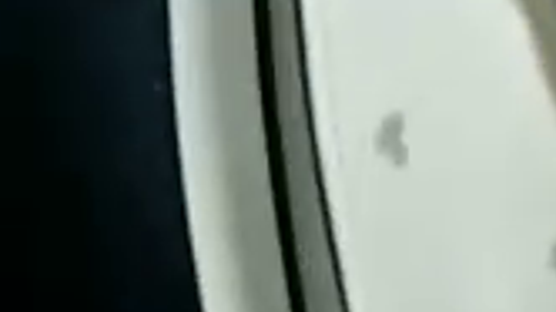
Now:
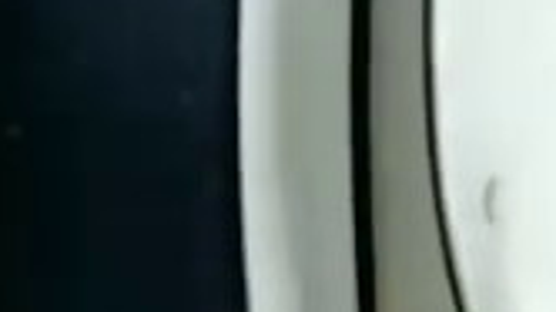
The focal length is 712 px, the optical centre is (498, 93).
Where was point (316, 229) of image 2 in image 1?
[256, 175]
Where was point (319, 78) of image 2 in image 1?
[253, 33]
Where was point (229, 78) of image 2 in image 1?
[166, 37]
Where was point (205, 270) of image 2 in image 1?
[149, 214]
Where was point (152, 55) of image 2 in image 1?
[93, 19]
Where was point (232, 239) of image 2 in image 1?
[177, 188]
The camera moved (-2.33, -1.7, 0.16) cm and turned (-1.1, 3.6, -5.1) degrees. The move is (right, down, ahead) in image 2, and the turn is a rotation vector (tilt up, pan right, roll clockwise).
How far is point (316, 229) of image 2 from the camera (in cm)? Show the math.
Same point in image 1: (256, 175)
Lens distortion: too large to triangulate
Depth ≈ 13.2 cm
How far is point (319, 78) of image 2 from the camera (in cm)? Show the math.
Same point in image 1: (253, 33)
Lens distortion: too large to triangulate
Depth ≈ 13.6 cm
